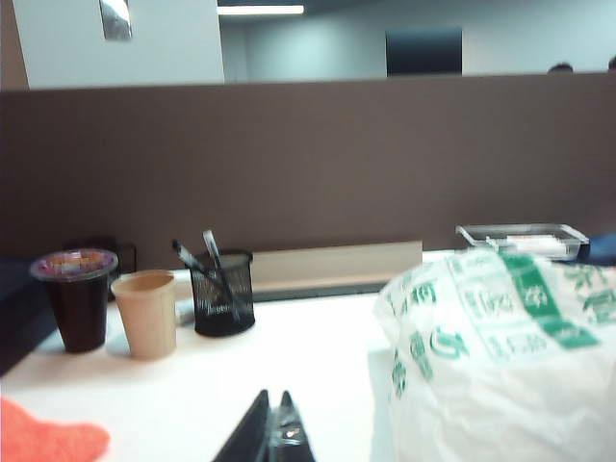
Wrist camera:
Input: is the spot at pixel column 501, row 44 further away than 6 metres from cam
Output: no
Input: Which is at less depth: the spot at pixel column 365, row 386 or the spot at pixel column 548, row 15?
Output: the spot at pixel column 365, row 386
Input: Along the viewing direction, how far away is the spot at pixel column 30, row 238? Measure in m.
Output: around 0.74 metres
Input: What depth does the camera see the spot at pixel column 207, row 49 at? Measure in m.
Output: around 2.19 metres
Input: What's the camera depth reading for the spot at pixel column 428, row 38? Measure in m.
Output: around 3.68 metres
Input: How much is the distance from the spot at pixel column 428, row 38 to the spot at pixel column 207, row 49? Measure in m.
Output: around 2.22 metres
Input: Give the 3D distance separating the spot at pixel column 548, row 15 and the spot at pixel column 489, row 14. Measure in m.
Output: around 0.59 metres
Input: Give me the depth of the spot at pixel column 489, row 14. Measure in m.
Output: around 4.29 metres
